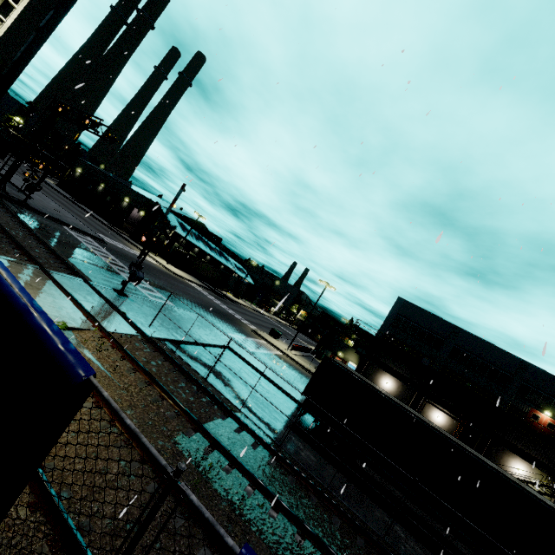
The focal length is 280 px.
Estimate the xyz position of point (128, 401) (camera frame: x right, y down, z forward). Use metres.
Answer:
(-4.12, 3.44, 7.68)

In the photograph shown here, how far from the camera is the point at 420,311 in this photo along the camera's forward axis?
39.8 m

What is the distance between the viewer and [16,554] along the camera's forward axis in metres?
3.49

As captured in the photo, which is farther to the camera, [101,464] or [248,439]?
[248,439]

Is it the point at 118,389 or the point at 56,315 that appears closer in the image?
the point at 118,389

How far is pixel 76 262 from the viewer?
1775 cm

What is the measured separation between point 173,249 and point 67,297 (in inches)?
1869

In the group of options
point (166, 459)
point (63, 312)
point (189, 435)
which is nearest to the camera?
point (166, 459)

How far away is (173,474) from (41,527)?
12.6ft

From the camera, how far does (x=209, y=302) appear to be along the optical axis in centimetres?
3644

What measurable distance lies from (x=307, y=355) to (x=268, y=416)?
31.8m

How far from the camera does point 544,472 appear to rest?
30375 millimetres

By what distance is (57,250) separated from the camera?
1773 cm

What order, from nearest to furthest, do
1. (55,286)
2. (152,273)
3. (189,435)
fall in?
(189,435)
(55,286)
(152,273)

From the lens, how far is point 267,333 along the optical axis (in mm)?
39625

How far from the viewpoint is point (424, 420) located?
12516 millimetres

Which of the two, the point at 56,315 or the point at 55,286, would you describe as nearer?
the point at 56,315

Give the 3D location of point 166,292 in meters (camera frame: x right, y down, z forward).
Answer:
(-10.27, 1.41, 25.78)

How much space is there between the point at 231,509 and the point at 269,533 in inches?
39.9

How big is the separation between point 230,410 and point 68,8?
12.0 metres

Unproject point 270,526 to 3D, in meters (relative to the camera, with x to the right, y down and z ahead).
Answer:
(-0.17, 5.79, 6.44)

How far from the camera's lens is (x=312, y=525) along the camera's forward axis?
726cm

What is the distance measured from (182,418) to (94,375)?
22.2 feet
